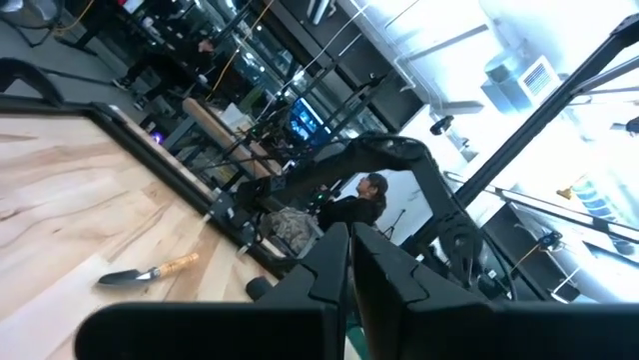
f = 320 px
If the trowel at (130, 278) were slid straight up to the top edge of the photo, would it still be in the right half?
no
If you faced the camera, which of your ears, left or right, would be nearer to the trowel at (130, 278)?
right
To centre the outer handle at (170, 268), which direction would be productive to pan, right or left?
left
